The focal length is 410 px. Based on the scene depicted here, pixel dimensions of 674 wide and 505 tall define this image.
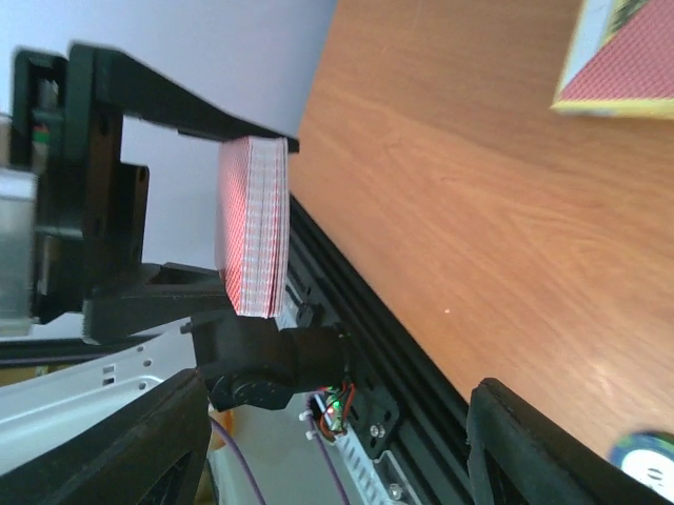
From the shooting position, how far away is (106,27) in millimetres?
438

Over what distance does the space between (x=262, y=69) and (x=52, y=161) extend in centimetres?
43.8

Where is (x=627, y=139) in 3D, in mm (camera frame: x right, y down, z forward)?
(152, -59, 214)

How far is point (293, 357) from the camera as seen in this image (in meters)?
0.370

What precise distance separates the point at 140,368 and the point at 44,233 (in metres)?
0.201

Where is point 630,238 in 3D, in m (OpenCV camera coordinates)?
(0.150, -0.007, 0.210)

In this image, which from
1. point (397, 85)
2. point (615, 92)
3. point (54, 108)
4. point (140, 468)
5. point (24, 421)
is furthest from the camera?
point (397, 85)

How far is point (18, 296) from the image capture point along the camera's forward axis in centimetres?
14.8

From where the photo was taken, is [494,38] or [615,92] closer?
[615,92]

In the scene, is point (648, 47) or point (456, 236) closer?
point (648, 47)

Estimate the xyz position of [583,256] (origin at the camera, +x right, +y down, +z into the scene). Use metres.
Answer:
(0.138, 0.002, 0.229)

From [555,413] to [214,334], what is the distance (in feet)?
0.827

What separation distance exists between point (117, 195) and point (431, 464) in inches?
11.33

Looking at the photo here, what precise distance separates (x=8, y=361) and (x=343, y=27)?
625 millimetres

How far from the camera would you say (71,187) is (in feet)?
0.476

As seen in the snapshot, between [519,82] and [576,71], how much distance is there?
0.181 feet

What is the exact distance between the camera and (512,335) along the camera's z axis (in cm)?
26.3

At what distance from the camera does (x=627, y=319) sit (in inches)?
8.20

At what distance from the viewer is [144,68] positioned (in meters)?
0.148

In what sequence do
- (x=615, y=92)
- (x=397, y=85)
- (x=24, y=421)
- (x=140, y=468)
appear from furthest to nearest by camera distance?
(x=397, y=85) → (x=24, y=421) → (x=615, y=92) → (x=140, y=468)

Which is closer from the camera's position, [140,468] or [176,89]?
[140,468]

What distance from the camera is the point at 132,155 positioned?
1.702 ft

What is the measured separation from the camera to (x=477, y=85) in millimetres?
300
